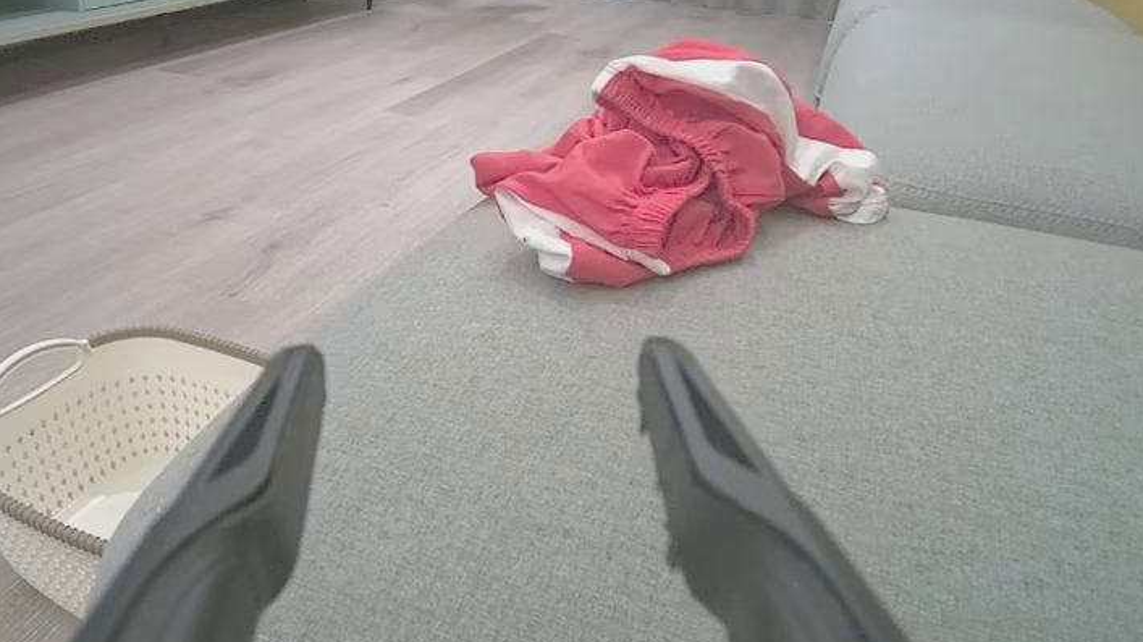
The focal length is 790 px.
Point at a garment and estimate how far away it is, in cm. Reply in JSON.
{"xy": [631, 204], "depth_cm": 39.8}
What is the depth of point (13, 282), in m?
1.131
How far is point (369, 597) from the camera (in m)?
0.262
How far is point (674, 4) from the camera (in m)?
3.691
